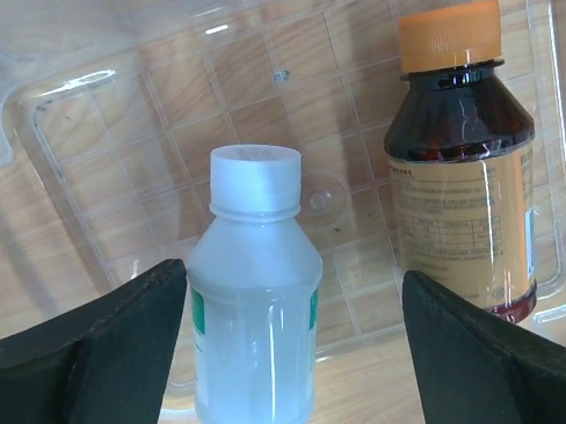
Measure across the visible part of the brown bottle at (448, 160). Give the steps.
True size: about 3.9 cm
Endpoints: (390, 161), (531, 160)
Size in the image = sqrt((531 - 390)^2 + (161 - 160)^2) = 141 px
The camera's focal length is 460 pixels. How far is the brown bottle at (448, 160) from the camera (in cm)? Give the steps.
Distance = focal length * true size / size in the image = 460 * 3.9 / 141 = 12.7 cm
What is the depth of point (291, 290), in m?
0.137
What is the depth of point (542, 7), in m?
0.155
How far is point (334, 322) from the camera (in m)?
0.196
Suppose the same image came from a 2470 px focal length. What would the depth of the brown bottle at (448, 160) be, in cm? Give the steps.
Distance = focal length * true size / size in the image = 2470 * 3.9 / 141 = 68.3 cm
